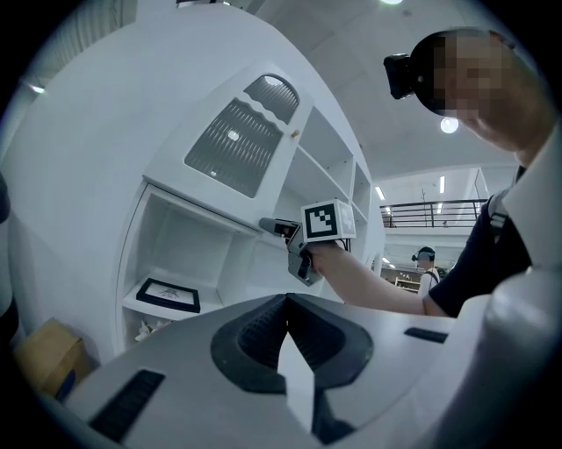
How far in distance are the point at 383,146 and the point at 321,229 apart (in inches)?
219.32

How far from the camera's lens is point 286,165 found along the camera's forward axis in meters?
0.369

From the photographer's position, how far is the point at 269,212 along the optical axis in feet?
1.092

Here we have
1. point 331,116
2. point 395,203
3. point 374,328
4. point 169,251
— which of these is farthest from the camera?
point 395,203

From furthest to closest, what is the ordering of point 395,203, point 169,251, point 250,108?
1. point 395,203
2. point 169,251
3. point 250,108

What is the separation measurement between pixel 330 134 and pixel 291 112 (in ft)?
1.112

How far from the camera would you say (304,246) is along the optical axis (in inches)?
8.84

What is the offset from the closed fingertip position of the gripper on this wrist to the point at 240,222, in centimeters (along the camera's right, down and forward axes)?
(-10.8, -5.9, 18.7)

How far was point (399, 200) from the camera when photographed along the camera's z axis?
4.219 m

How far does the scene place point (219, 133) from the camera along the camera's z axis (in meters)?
0.261

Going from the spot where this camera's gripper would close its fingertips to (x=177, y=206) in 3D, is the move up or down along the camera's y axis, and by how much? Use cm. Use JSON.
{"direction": "up", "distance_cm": 9.4}

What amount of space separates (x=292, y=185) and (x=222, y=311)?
64.5cm

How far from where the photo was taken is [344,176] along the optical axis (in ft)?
2.276

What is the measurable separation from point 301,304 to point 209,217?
0.257 meters

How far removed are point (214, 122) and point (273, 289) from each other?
0.702m

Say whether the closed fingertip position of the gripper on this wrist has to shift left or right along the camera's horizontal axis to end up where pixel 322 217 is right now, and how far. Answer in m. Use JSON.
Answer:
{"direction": "right", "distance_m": 0.055}

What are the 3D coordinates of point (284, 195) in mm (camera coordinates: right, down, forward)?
(3, -149, 669)

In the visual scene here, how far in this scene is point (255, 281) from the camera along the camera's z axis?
0.575 metres

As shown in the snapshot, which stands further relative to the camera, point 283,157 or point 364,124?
point 364,124

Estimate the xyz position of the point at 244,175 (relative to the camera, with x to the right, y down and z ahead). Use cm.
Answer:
(-9.3, -11.8, 30.0)

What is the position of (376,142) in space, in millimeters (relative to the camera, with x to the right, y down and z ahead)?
(3217, -2868, 3601)

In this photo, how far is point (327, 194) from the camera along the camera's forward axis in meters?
0.646

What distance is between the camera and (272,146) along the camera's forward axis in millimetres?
345

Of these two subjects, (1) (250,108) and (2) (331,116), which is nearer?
(1) (250,108)

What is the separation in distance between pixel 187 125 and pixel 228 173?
0.478ft

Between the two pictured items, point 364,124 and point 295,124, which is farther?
point 364,124

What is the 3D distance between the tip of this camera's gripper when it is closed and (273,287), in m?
0.588
